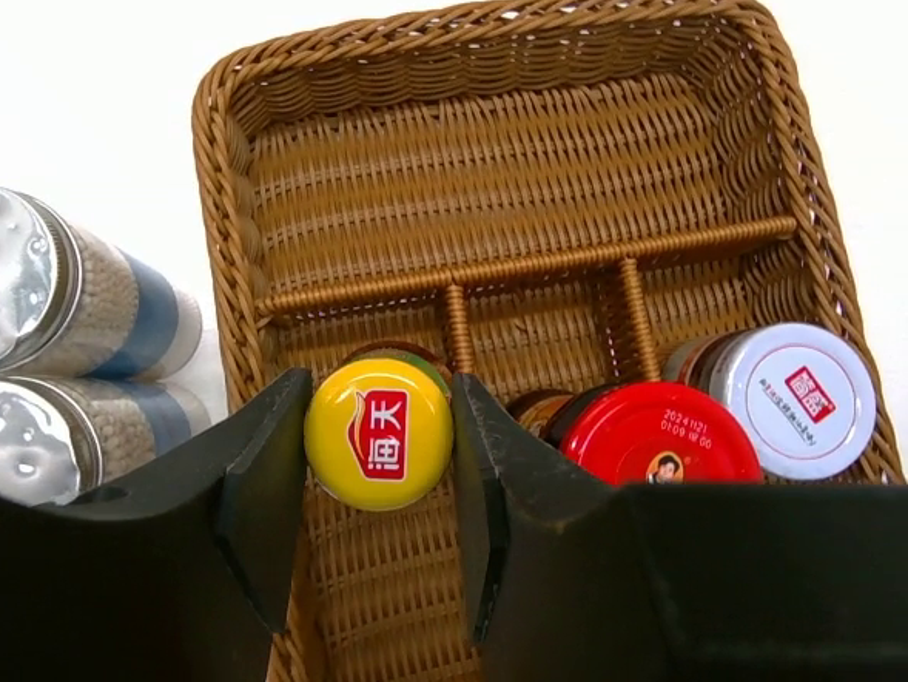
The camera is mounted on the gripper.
Question: What lateral offset separates the wicker tray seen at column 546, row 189 from the gripper's fingertips (cm)? Reply in plain English.
Answer: Estimate: 8.4 centimetres to the right.

Question: Report the distance the wicker tray lies ahead of the fingertips along the gripper's heading. (in cm) Reply in plain English.
Answer: About 18.9 centimetres.

Question: Which direction, left or right, aligns the end effector with the silver-capped bottle seen at column 25, row 295? Reply in plain English.
Answer: Looks like left.

Question: What's the distance to the silver-capped bottle seen at column 25, row 295 from the camera position (cm)? Reply in plain English.
Answer: It's 17.7 centimetres away.

Question: What's the depth of the yellow-capped bottle seen at column 378, row 420 in this frame (cm)? Reply in plain English.
Answer: Around 12.9 centimetres.

